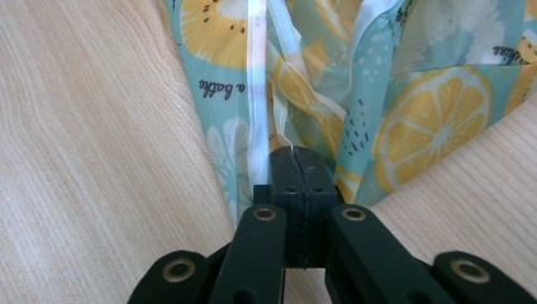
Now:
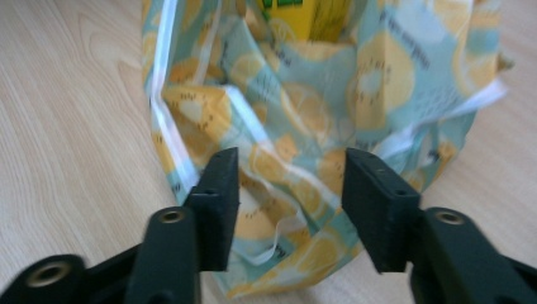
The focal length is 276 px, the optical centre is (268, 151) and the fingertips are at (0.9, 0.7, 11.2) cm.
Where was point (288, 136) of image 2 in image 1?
[319, 43]
